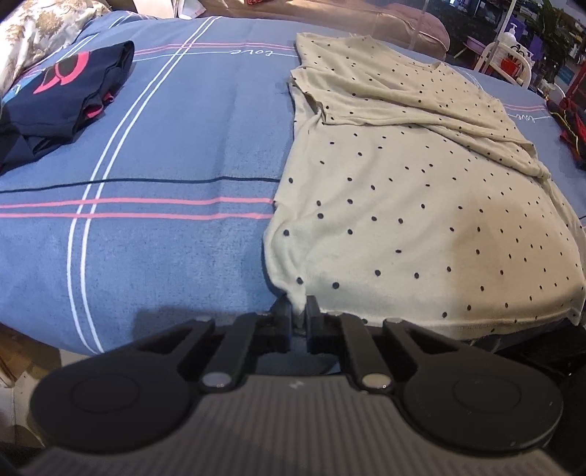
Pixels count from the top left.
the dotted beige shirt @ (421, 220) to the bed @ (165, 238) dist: 7.5 inches
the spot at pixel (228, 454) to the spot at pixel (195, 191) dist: 7.1 inches
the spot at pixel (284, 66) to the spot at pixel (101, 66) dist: 10.2 inches
